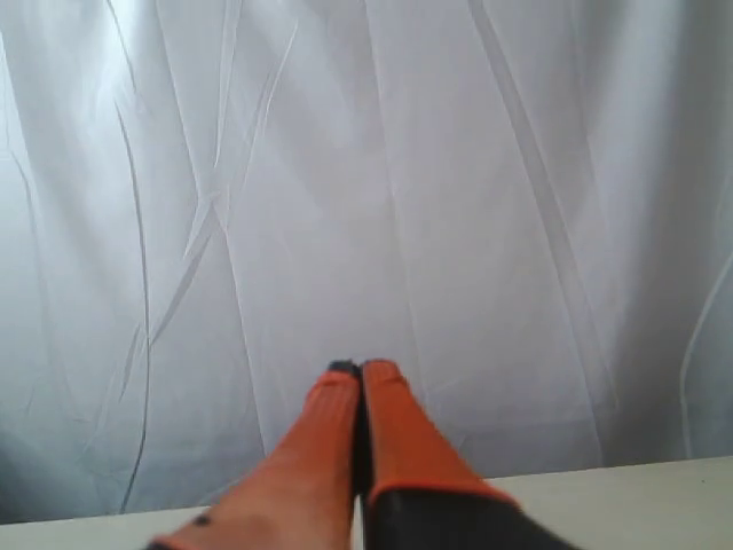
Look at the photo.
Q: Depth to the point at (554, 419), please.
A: Approx. 77.9 centimetres.
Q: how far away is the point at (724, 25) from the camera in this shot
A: Approx. 70.2 centimetres.
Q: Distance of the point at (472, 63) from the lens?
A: Approx. 73.8 centimetres.
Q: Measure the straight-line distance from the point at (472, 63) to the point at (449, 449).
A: Approx. 72.1 centimetres.
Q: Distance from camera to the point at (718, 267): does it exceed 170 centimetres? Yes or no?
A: No.
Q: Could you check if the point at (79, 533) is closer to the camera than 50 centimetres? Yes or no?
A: No.
